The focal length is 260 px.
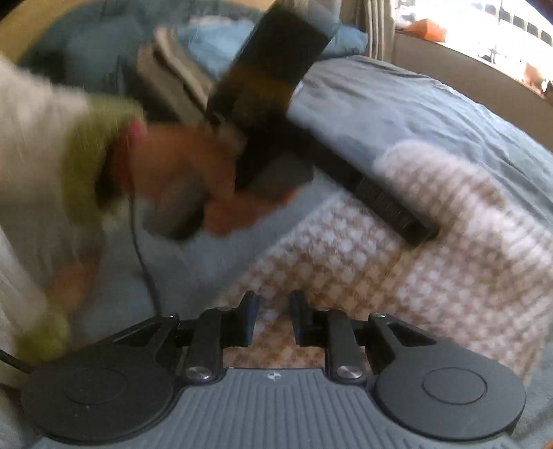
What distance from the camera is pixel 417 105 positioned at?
0.549 meters

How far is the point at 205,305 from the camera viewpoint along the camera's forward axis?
226mm

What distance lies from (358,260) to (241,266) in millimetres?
117

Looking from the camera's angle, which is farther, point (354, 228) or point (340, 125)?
point (340, 125)

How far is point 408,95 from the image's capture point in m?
0.606

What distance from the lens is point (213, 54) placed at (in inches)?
14.48

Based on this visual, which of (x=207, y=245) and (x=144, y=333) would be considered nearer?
(x=144, y=333)

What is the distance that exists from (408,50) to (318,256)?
175.7cm

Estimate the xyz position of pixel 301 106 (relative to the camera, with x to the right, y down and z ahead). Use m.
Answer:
(0.058, -0.289, 0.512)

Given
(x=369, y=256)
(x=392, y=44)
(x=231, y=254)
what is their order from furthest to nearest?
(x=392, y=44)
(x=231, y=254)
(x=369, y=256)

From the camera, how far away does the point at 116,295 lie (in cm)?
23.0

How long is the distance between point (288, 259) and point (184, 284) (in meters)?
0.115

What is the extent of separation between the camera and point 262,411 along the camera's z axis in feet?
0.149

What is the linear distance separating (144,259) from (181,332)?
204mm

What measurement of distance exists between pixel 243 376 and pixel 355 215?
161mm

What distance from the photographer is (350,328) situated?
8.6 centimetres

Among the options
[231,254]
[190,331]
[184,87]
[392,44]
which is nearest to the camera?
[190,331]

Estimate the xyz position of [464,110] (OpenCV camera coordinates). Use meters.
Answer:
(0.604, -0.411, 0.584)

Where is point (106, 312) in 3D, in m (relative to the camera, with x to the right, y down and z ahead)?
(-0.171, 0.075, 0.215)

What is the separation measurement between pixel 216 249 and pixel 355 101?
19.95 inches

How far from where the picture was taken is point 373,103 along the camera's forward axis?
1.749ft

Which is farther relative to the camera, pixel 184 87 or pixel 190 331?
pixel 184 87

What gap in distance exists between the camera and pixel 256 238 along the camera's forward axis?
0.876ft
